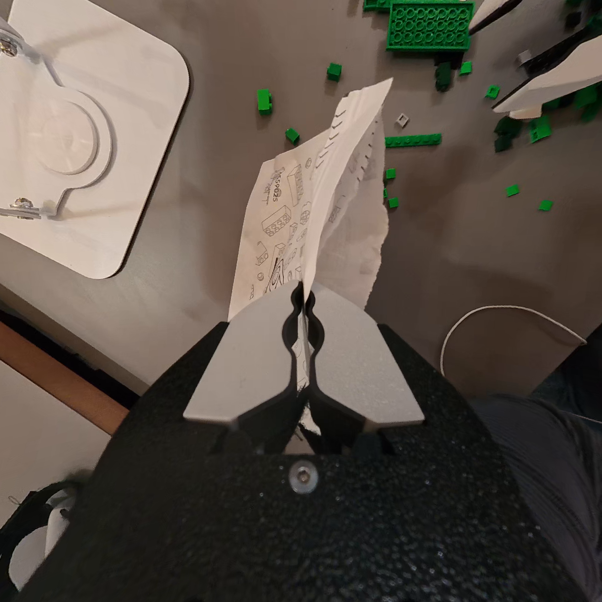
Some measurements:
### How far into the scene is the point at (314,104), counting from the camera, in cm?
~22.4 centimetres

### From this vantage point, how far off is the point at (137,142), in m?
~0.235 metres

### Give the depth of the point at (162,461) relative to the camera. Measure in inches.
~2.2 inches

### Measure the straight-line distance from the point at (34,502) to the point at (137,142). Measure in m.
~0.333 metres

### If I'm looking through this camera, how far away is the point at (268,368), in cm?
~7.7 centimetres

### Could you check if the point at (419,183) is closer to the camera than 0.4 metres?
Yes

